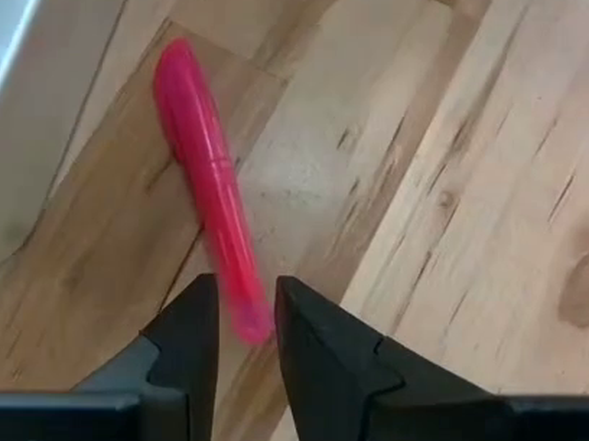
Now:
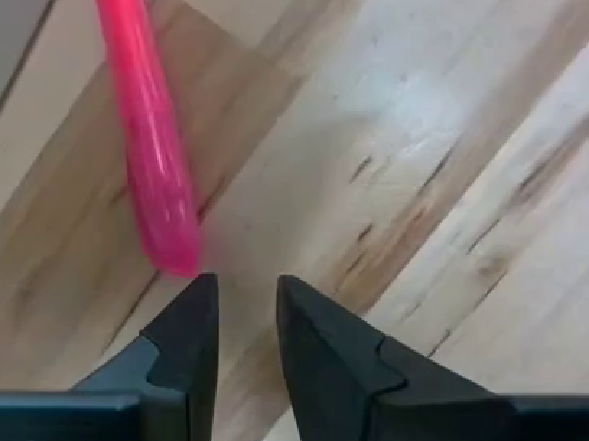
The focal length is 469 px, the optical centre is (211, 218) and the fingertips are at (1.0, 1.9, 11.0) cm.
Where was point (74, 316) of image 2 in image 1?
[119, 299]
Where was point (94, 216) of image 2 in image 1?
[131, 205]
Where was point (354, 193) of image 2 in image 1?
[342, 157]
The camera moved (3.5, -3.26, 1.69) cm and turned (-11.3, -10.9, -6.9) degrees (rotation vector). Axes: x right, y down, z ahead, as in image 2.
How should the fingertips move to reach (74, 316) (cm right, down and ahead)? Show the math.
Match in image 1: (119, 299)
Lens distortion: small
With the camera's turn undone = (119, 299) rotated by (11.3, 10.9, 6.9) degrees = (207, 199)
Disparity in x = 207 − 74 = 133 px
Pixels from centre = 207 − 211 = -4 px
Depth = (focal length × move right − pixels from centre × move ahead) / disparity = (469 × 3.5 − (-4) × 1.69) / 133 = (1641.5 − (-6.76)) / 133 = 1648.26 / 133 = 12.4 cm
Right of the camera = (x − centre x) × depth / focal length = (74 − 211) × 12.4 / 469 = -3.6 cm
Down from the camera = (y − centre y) × depth / focal length = (316 − 218) × 12.4 / 469 = 2.6 cm
Offset = (right, down, depth) − fingertips = (-3.6, 2.6, 12.4) − (1.0, 1.9, 11.0) = (-4.6, 0.7, 1.4) cm
Between the fingers? maybe
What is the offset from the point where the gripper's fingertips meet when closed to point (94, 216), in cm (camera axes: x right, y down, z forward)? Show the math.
Match in image 1: (131, 205)
Lens distortion: small
With the camera's turn undone = (131, 205) rotated by (11.3, 10.9, 6.9) degrees = (228, 107)
Disparity in x = 228 − 94 = 134 px
Pixels from centre = 228 − 211 = 17 px
Depth = (focal length × move right − pixels from centre × move ahead) / disparity = (469 × 3.5 − 17 × 1.69) / 134 = (1641.5 − 28.73) / 134 = 1612.77 / 134 = 12.0 cm
Right of the camera = (x − centre x) × depth / focal length = (94 − 211) × 12.0 / 469 = -3.0 cm
Down from the camera = (y − centre y) × depth / focal length = (216 − 218) × 12.0 / 469 = -0.1 cm
Offset = (right, down, depth) − fingertips = (-3.0, -0.1, 12.0) − (1.0, 1.9, 11.0) = (-4.0, -2.0, 1.0) cm
Between the fingers? no
